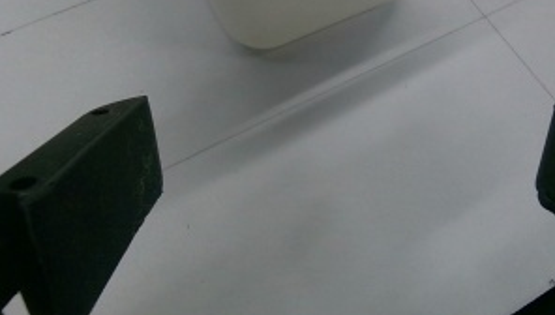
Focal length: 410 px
**How far does the spot at (10, 152) sit from the spot at (289, 149), in mm? Return JSON.**
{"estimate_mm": 108}

**Quick one: depth of the spot at (252, 267), in mm? Return JSON.**
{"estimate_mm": 147}

**Is the spot at (409, 130) further back in the scene than the spot at (25, 51)? Return JSON.**
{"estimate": false}

**Taking depth into account, what's the distance between the spot at (329, 261) and the spot at (409, 130), in mm? Return JSON.**
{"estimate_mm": 62}

**How far back from the lens is the spot at (10, 152), in mm? Return JSON.**
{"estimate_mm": 169}

**Where along the depth axis is the spot at (329, 261), counting from the camera, in mm? Return JSON.**
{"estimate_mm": 145}

**i need the depth for the spot at (359, 201)
Report lengths in mm. Return JSON.**
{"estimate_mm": 152}

